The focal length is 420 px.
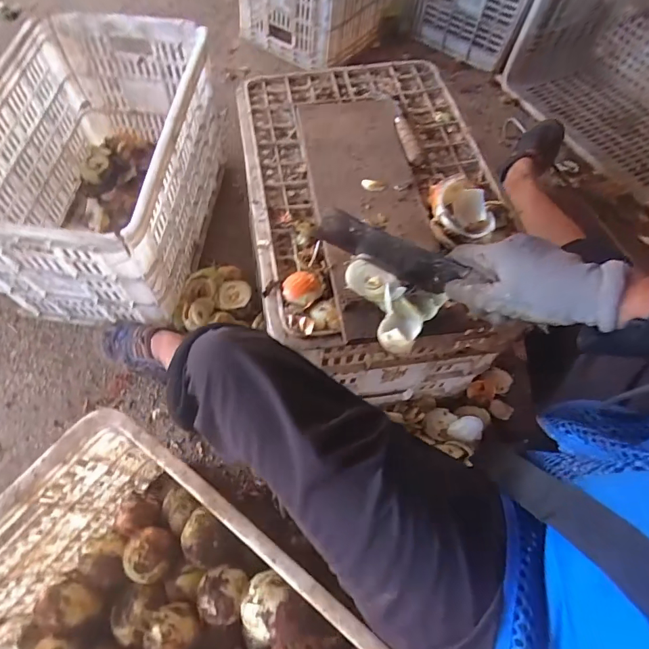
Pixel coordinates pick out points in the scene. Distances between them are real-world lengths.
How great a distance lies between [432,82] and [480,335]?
1.369 feet

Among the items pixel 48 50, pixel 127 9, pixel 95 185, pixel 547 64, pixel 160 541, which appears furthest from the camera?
pixel 127 9

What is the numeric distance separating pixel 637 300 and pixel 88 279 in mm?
654

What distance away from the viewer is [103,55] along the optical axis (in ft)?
2.535

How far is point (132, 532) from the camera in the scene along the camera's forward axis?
1.746ft

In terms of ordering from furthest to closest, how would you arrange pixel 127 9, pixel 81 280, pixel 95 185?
pixel 127 9 > pixel 95 185 > pixel 81 280

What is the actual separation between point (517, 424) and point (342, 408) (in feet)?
1.647

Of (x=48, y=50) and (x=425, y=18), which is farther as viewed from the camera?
(x=425, y=18)

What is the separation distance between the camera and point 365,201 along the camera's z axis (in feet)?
1.761

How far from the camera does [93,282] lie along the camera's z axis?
24.25 inches

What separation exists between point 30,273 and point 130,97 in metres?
0.469

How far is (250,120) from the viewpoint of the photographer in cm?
60.8

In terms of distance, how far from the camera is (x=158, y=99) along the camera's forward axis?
851mm

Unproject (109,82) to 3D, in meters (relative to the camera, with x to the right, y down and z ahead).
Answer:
(-0.441, -0.490, 0.813)

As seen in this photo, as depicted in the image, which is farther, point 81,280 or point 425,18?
point 425,18

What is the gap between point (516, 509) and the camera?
0.339 meters

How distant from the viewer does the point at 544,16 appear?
0.957 meters

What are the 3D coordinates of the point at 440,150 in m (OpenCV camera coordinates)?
(0.159, -0.246, 0.624)

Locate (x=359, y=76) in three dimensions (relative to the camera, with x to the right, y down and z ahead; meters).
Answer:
(0.050, -0.389, 0.679)

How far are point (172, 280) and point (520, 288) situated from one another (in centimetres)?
56.1

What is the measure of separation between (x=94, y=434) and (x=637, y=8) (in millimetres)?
943

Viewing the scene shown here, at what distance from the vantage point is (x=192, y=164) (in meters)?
0.745

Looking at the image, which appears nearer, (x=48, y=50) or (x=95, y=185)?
(x=48, y=50)
